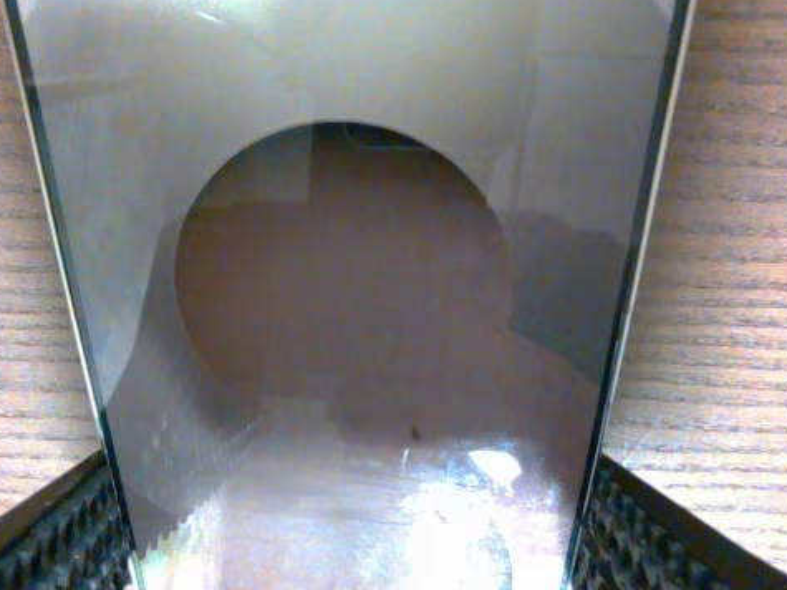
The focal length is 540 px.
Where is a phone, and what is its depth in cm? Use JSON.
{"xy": [350, 169], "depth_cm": 7.1}
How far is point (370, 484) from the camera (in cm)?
8.9
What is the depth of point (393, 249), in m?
0.075
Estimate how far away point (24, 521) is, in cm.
6.7
